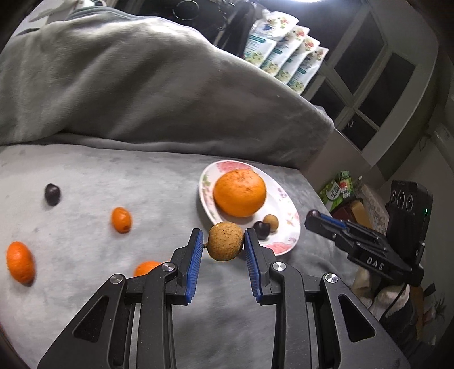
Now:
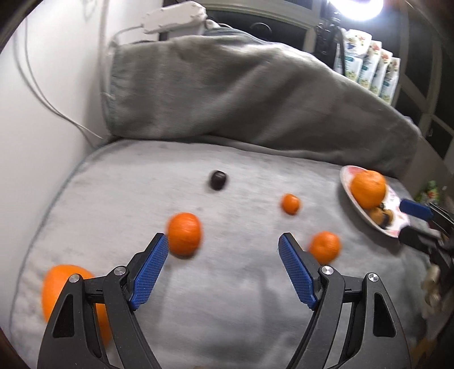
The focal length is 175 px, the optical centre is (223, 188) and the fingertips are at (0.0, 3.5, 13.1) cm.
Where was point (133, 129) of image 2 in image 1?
[2, 135]
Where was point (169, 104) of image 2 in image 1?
[27, 104]
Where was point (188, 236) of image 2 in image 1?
[15, 269]
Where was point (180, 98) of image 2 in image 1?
[35, 96]
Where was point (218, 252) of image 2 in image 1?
[48, 281]
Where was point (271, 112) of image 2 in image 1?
[125, 101]
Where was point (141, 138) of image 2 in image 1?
[9, 143]
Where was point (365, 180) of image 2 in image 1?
[232, 184]
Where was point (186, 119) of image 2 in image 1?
[38, 120]
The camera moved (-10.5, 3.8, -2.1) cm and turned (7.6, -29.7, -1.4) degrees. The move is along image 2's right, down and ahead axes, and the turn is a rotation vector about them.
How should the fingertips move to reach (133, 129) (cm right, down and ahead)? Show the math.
Same point in image 1: (2, 135)
Lens distortion: too large to triangulate
Estimated depth ~ 28.1 cm
Right of the camera ~ -16.8 cm
Down from the camera ~ -11.0 cm
Offset = (right, down, depth) - fingertips = (-16.8, -11.0, 28.1) - (0.0, 3.5, 13.1) = (-16.8, -14.5, 15.0) cm
If I closed now, would that point be between the fingertips? no
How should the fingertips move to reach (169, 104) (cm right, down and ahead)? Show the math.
Same point in image 1: (27, 104)
Lens distortion: too large to triangulate
Estimated depth ~ 26.8 cm
Right of the camera ~ -9.4 cm
Down from the camera ~ -14.7 cm
Offset = (right, down, depth) - fingertips = (-9.4, -14.7, 26.8) - (0.0, 3.5, 13.1) = (-9.4, -18.2, 13.7) cm
If I closed now, would that point be between the fingertips? no
